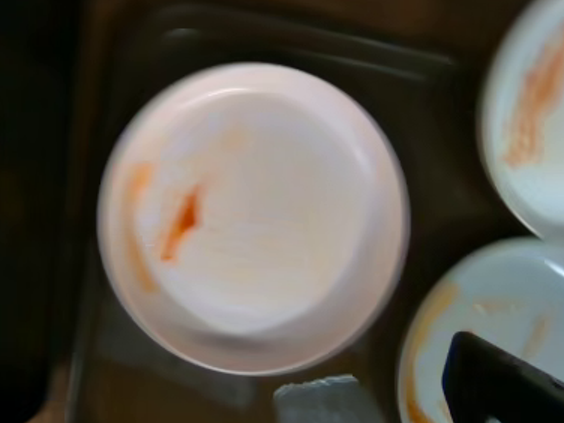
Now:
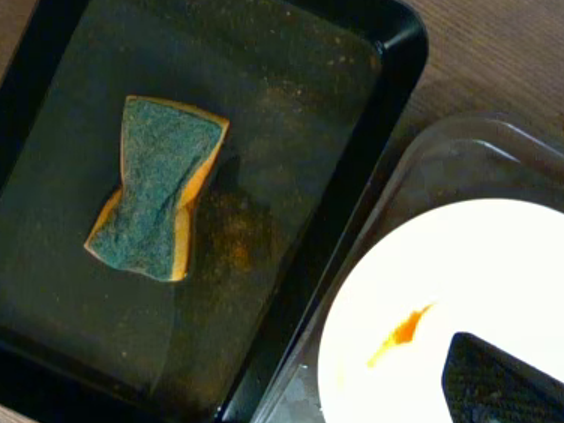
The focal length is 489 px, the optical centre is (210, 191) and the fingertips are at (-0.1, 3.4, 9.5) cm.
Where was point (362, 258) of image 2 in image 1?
[106, 166]
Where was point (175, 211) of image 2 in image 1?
out of view
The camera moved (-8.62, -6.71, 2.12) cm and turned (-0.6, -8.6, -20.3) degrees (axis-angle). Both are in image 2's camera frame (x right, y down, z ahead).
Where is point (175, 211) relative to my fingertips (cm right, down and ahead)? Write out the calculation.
Match in image 1: out of view, so can't triangulate
Depth ≈ 25.8 cm
Right of the camera = (x − centre x) × depth / focal length = (175 − 210) × 25.8 / 489 = -1.8 cm
Down from the camera = (y − centre y) × depth / focal length = (211 − 191) × 25.8 / 489 = 1.1 cm
Offset = (right, down, depth) − fingertips = (-1.8, 1.1, 25.8) − (-0.1, 3.4, 9.5) = (-1.7, -2.3, 16.3) cm
Between the fingers? no
